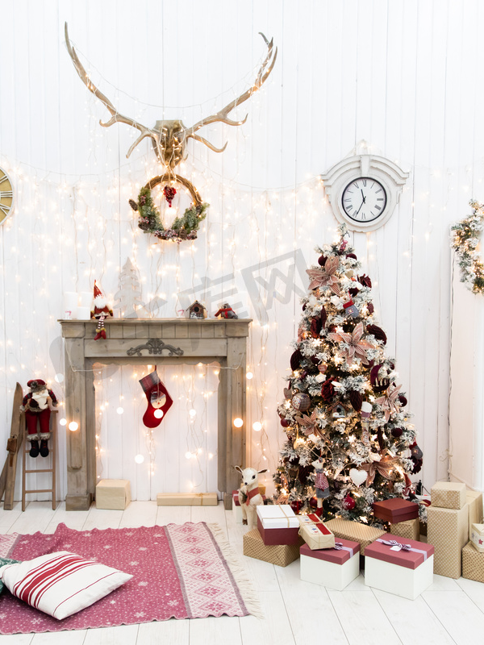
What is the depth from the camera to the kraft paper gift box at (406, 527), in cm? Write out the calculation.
Opposite edges: (390, 529), (420, 529)
Actual size across the line of sight ≈ 14.7 cm
Apparent size = 420 - 390 = 30 px
Focal length ≈ 570 px
Depth = focal length * actual size / apparent size = 570 * 14.7 / 30 = 279.3 cm
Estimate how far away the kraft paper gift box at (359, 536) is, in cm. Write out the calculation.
Opposite edges: (325, 522), (378, 538)
Actual size across the line of sight ≈ 27.1 cm
Apparent size = sqrt((378 - 325)^2 + (538 - 522)^2) = 55 px
Depth = focal length * actual size / apparent size = 570 * 27.1 / 55 = 280.9 cm
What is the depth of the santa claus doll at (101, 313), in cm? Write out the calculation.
Opposite edges: (97, 280), (97, 340)
Actual size across the line of sight ≈ 37.4 cm
Apparent size = 340 - 280 = 60 px
Depth = focal length * actual size / apparent size = 570 * 37.4 / 60 = 355.3 cm
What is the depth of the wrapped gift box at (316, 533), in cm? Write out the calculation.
Opposite edges: (299, 514), (327, 548)
Actual size across the line of sight ≈ 20.4 cm
Apparent size = sqrt((327 - 299)^2 + (548 - 514)^2) = 44 px
Depth = focal length * actual size / apparent size = 570 * 20.4 / 44 = 264.3 cm
